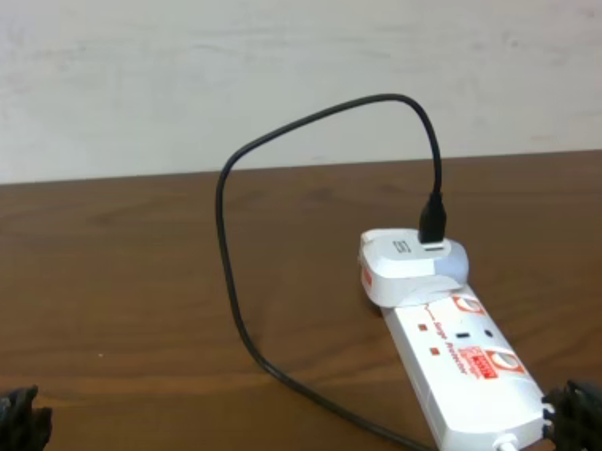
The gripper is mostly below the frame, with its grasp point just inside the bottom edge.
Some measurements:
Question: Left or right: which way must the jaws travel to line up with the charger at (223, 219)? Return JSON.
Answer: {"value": "left"}

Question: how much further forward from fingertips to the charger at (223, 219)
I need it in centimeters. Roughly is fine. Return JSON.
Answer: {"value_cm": 38}

